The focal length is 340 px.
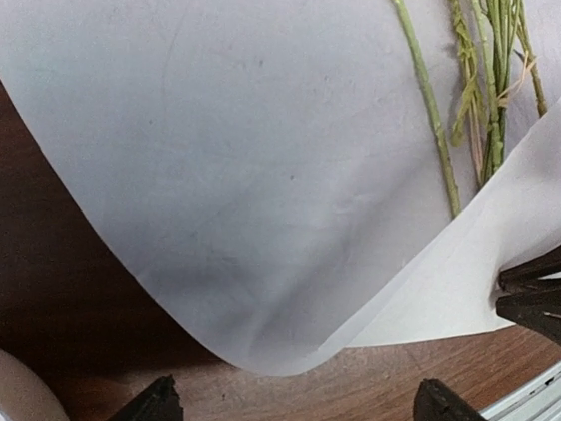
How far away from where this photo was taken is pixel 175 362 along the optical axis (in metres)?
0.143

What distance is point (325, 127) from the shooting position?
0.159m

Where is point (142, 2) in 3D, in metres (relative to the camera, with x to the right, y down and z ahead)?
(-0.071, -0.106, 0.141)

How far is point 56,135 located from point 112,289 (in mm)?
76

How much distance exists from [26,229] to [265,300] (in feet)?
0.396

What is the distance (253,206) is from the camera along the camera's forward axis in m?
0.151

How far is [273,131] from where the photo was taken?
153 mm

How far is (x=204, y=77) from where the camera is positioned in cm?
14.7

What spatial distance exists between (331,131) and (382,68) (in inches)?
1.98

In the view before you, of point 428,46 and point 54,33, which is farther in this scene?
point 428,46

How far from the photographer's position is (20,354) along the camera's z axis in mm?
124

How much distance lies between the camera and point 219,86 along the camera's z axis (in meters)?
0.149

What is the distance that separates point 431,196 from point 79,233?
0.178 meters

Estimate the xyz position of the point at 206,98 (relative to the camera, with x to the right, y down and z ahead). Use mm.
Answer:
(-34, -51, 147)

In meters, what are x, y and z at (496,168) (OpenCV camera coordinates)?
(0.126, -0.026, 0.168)

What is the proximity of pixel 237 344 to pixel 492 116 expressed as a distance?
185mm

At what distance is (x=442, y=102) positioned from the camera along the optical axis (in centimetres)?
17.6

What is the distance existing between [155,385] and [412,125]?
0.552 feet

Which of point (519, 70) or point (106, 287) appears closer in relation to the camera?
point (106, 287)

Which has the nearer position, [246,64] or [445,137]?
[246,64]

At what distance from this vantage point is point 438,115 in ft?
0.562
